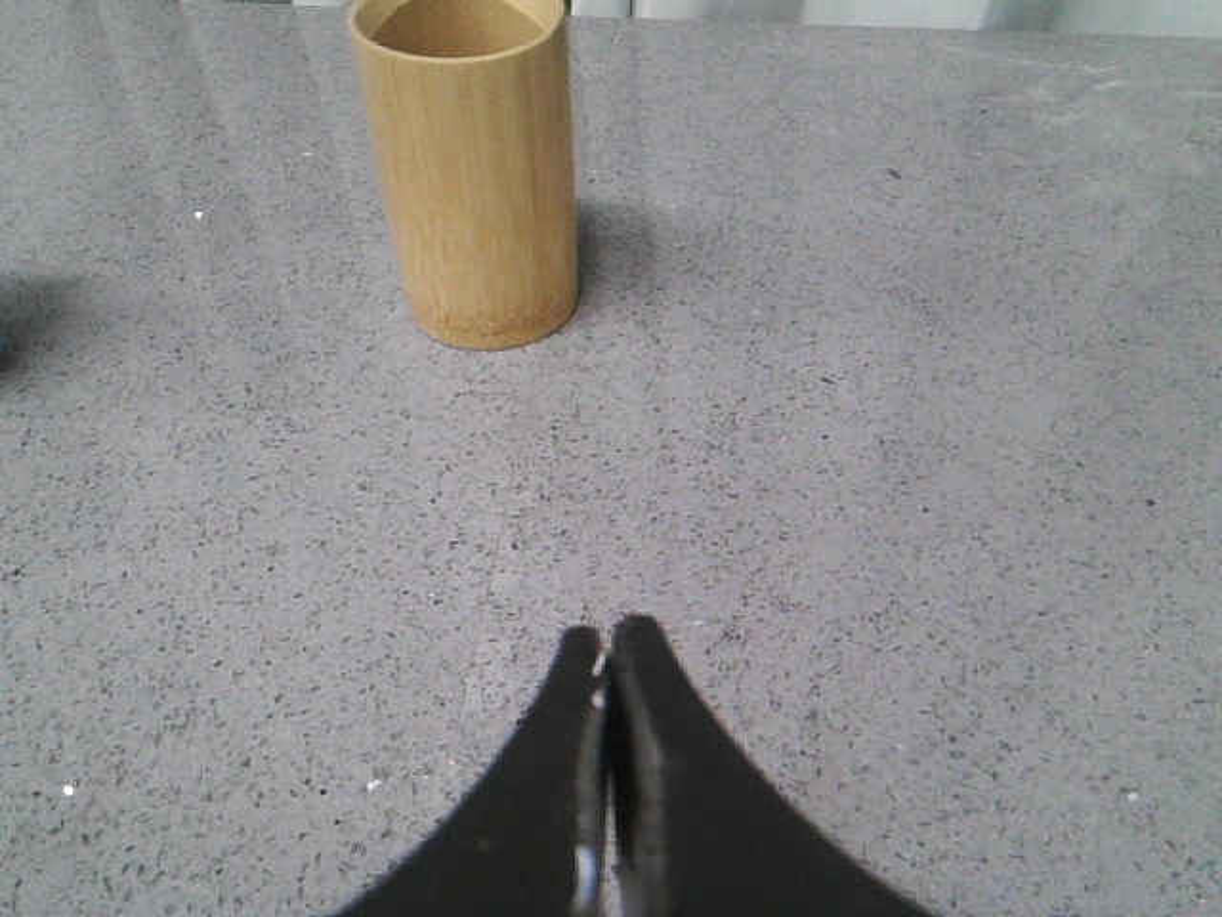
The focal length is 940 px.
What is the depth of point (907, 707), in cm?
29.3
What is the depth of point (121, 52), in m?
0.614
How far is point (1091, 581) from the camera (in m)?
0.325
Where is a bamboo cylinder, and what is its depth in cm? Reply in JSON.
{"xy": [464, 77], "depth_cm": 32.0}
